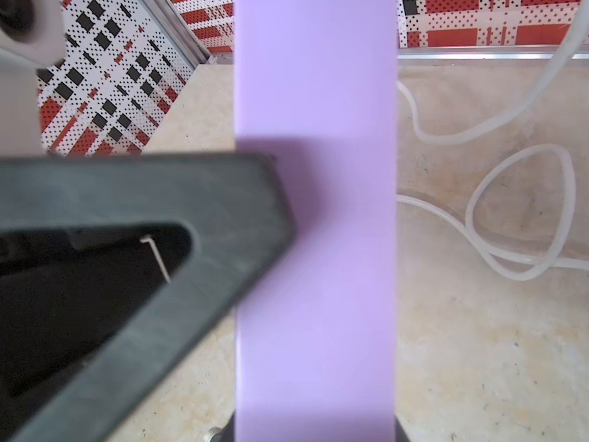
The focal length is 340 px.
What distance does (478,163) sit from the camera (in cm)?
36.8

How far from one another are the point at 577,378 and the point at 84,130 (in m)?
0.774

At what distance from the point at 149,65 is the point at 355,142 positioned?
77.7cm

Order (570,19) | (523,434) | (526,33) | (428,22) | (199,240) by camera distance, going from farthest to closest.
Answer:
(428,22) → (526,33) → (570,19) → (523,434) → (199,240)

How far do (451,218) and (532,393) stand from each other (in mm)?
160

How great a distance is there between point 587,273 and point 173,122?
0.658 m

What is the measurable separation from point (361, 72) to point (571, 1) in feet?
1.606

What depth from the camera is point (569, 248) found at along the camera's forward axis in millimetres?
292

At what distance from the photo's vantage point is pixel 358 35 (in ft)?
0.211

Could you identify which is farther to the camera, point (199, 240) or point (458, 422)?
point (458, 422)

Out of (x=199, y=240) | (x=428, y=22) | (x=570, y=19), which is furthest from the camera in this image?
(x=428, y=22)

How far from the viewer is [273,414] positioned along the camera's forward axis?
6.4cm

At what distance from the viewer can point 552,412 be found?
245 mm

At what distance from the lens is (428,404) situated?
0.283 m

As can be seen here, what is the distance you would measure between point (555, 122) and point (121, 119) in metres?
0.711

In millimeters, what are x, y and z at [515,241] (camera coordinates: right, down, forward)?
(210, 19, 314)

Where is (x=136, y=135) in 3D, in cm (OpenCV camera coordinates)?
(-32.3, -16.3, 73.2)

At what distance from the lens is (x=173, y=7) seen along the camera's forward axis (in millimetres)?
707

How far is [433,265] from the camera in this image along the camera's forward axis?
0.337 metres

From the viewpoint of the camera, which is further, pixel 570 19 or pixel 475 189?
pixel 570 19

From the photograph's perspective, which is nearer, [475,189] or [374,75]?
[374,75]

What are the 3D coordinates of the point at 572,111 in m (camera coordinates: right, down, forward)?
(0.292, -0.106, 0.349)

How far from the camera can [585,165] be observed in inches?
12.58
